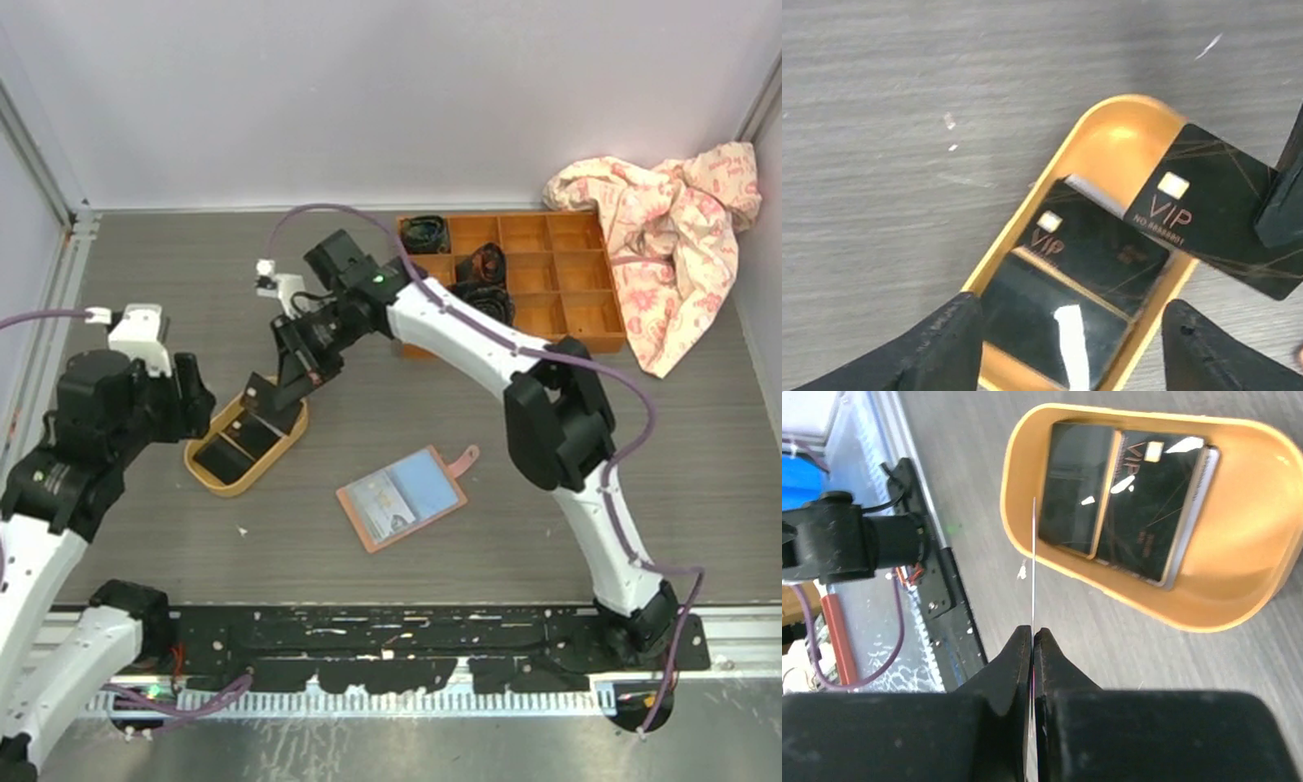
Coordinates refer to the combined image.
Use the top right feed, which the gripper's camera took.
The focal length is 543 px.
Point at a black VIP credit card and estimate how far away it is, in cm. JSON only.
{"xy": [1219, 217], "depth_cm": 22.7}
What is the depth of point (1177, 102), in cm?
36.9
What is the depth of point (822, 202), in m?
0.33
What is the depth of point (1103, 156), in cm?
35.3
